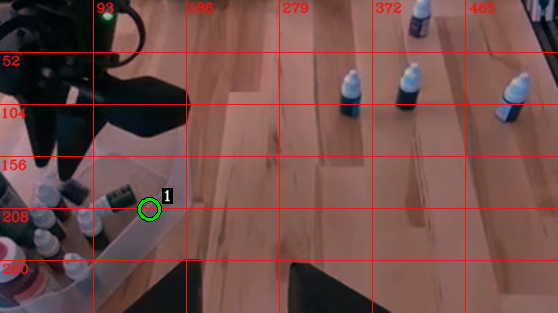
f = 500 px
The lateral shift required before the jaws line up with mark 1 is 59 mm to the left.
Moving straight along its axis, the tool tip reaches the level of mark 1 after 284 mm.
